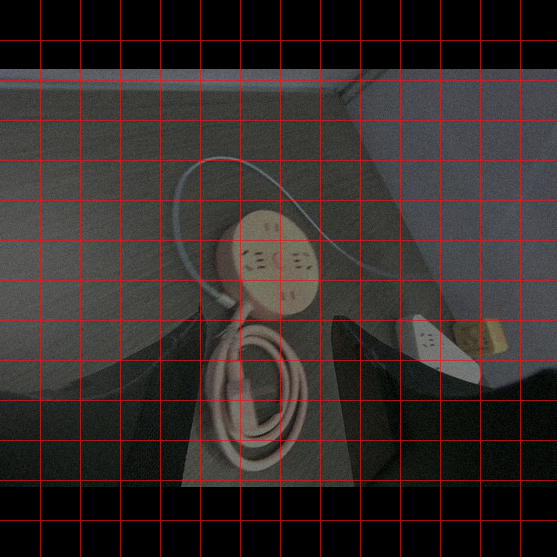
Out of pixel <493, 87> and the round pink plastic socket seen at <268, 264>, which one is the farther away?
pixel <493, 87>

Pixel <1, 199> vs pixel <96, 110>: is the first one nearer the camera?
yes

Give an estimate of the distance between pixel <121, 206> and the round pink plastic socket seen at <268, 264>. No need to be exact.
13 centimetres

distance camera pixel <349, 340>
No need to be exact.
12 centimetres

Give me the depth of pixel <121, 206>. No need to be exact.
26 centimetres

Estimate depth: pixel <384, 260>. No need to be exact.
49 centimetres

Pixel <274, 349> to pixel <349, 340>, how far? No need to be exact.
20 centimetres

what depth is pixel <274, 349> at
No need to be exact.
30 centimetres

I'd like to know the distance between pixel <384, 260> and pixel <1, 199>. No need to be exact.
43 centimetres

